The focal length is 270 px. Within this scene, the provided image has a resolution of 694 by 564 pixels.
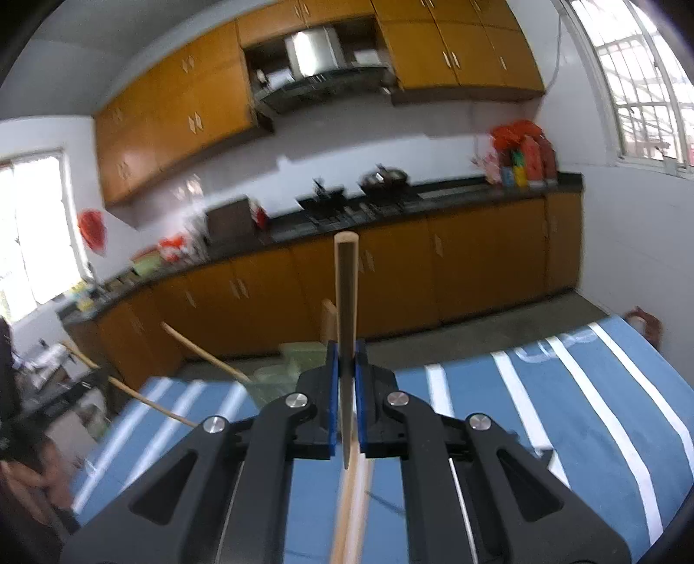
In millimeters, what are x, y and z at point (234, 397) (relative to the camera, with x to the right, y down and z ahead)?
(-230, 236, 482)

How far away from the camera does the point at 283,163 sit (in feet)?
5.825

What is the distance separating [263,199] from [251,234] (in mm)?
292

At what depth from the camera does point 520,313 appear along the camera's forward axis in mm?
1474

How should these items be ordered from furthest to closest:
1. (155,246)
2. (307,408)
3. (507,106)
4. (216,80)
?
1. (155,246)
2. (507,106)
3. (216,80)
4. (307,408)

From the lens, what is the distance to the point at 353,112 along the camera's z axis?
1622 millimetres

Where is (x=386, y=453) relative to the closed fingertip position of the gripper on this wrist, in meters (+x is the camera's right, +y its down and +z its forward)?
(0.011, 0.013, -0.064)

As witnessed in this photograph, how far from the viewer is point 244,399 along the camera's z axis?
47.3cm

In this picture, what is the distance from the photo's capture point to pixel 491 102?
1.487m

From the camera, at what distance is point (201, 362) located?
71.12 inches

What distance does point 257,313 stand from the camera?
1577 mm

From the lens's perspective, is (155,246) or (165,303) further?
(155,246)

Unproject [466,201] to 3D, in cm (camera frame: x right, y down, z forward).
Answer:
(66.0, -44.6, 129.8)

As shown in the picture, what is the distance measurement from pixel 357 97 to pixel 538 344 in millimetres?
1880

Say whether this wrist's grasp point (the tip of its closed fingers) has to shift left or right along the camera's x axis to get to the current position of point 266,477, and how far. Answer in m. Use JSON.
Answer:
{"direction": "left", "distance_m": 0.019}

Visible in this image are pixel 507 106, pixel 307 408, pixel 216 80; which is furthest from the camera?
pixel 507 106

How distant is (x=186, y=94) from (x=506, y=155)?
2.328m

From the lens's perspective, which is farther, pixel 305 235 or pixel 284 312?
pixel 284 312

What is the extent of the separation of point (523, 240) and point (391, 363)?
1.068 metres

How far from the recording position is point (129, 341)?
1256 mm

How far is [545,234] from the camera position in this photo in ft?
4.229

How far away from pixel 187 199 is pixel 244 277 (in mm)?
1084

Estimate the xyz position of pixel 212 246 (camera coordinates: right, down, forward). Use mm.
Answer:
(-1048, -286, 1902)

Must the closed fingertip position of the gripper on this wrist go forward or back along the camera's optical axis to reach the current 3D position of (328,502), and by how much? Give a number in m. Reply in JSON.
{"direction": "forward", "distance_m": 0.124}

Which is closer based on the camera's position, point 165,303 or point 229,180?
point 165,303

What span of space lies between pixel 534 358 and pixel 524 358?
2.0cm

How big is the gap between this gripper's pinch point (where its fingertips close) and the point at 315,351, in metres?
0.228
